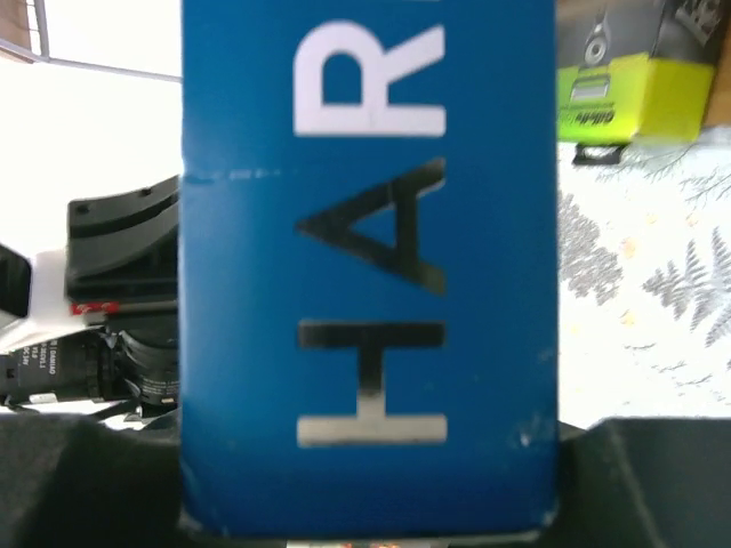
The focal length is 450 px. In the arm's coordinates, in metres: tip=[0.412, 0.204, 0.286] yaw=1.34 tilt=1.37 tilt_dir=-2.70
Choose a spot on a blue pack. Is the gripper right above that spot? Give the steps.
Blue pack: pixel (425, 428)
Spot straight below the gripper: right of the image
Offset right in the image: about 0.102 m (as if seen from straight overhead; perspective puts the point's pixel left of the landing spot)
Offset up in the image: about 0.003 m
Image right, in the arm's axes = (cos(yaw), sin(yaw)) = (cos(1.34), sin(1.34)) = (0.229, 0.973)
Image up, in the arm's axes = (-sin(yaw), cos(yaw)) = (-0.973, 0.229)
Move = offset right * image right + offset up * image up = 0.102 * (0.229, 0.973) + 0.003 * (-0.973, 0.229) = (0.020, 0.100) m
Goal = tip + move = (0.412, 0.204) + (0.020, 0.100) = (0.432, 0.304) m
Distance to move = sqrt(0.020^2 + 0.100^2) = 0.102 m
Lined up (within 0.02 m)? 0.102 >= 0.02, so no
